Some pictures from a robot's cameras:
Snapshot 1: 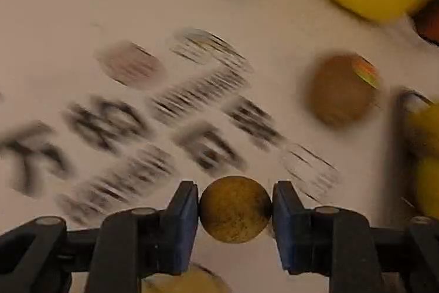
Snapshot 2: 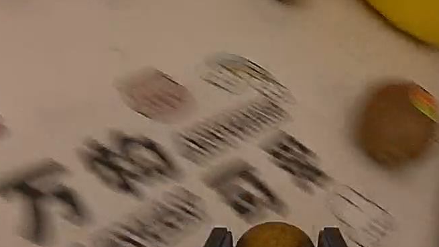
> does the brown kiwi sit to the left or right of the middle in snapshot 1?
right
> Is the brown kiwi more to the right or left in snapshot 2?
right
